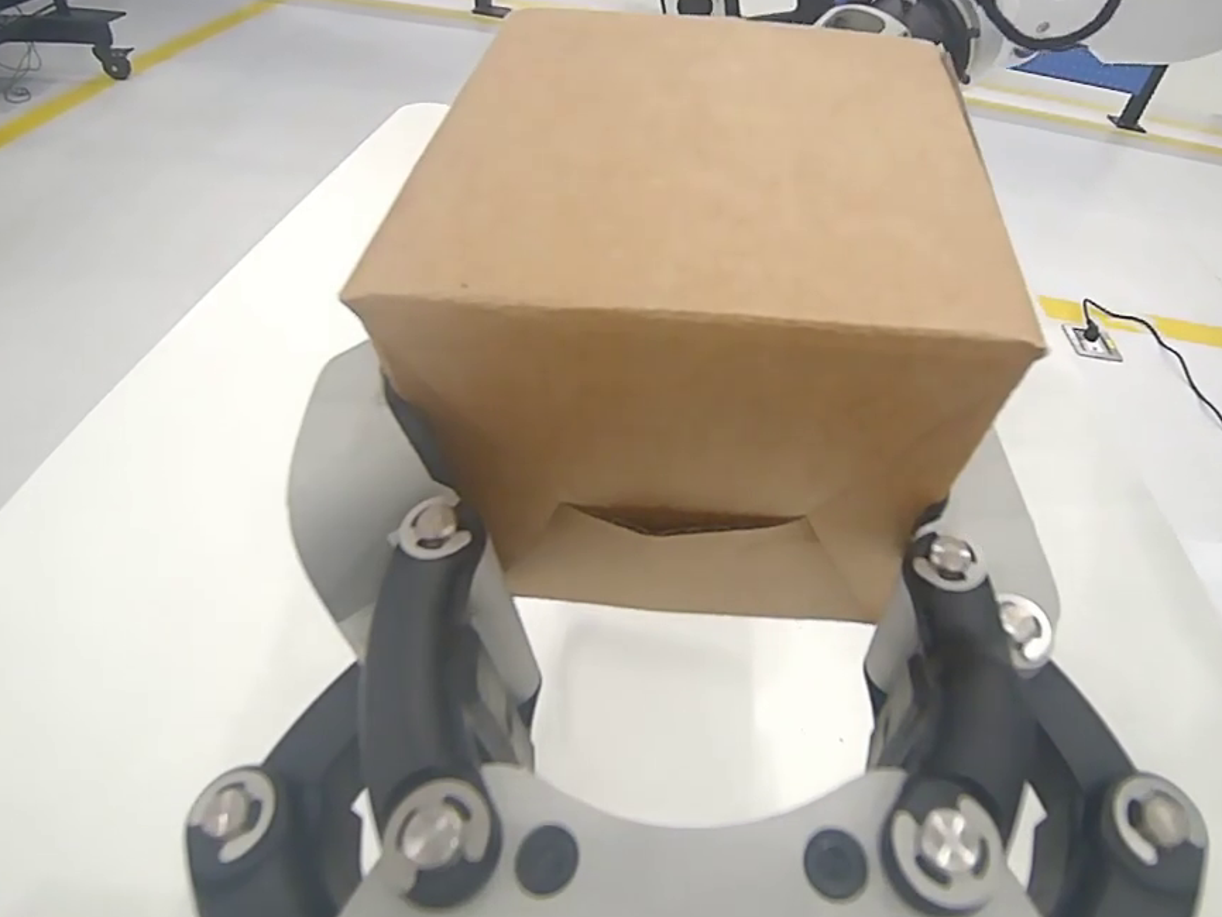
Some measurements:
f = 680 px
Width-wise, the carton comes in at 81 mm.
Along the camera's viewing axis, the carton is 80 mm out.
